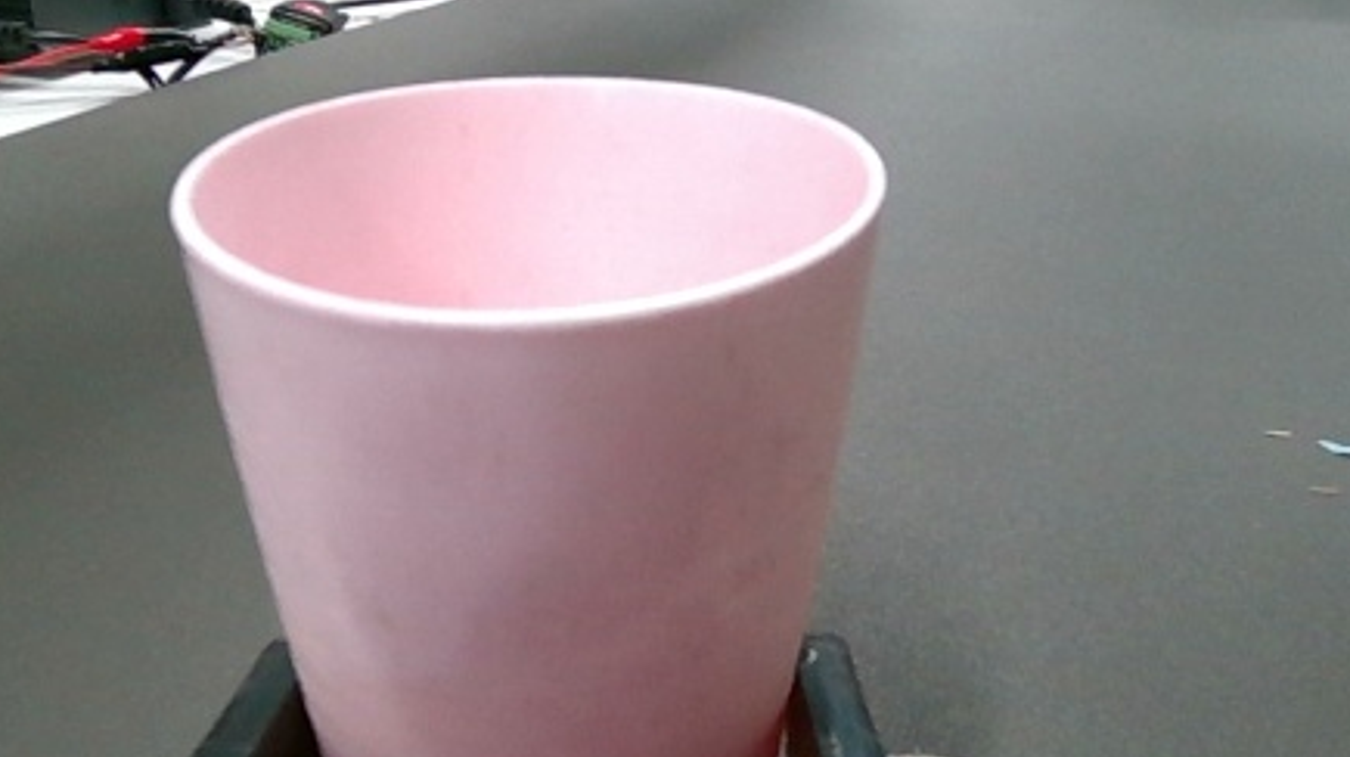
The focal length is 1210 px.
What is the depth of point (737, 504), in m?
0.108
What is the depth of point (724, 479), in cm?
10.6
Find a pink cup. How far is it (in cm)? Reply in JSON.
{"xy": [535, 327], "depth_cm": 9.2}
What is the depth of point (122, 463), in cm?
22.9
